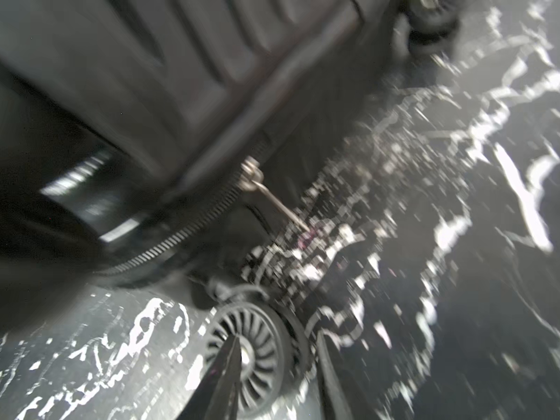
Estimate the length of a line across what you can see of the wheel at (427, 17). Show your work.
Physical size ≈ 5.2 cm
Opposite edges: (407, 17), (457, 17)
Size in pixels = 457 − 407 = 50 px
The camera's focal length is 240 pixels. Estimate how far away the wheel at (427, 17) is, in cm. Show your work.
Depth = focal length × physical size ÷ size in pixels = 240 × 5.2 ÷ 50 = 25.0 cm
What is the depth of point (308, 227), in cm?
20.0
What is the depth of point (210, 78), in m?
0.088
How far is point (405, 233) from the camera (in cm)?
17.1
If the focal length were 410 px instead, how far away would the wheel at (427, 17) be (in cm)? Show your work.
Depth = focal length × physical size ÷ size in pixels = 410 × 5.2 ÷ 50 = 42.6 cm
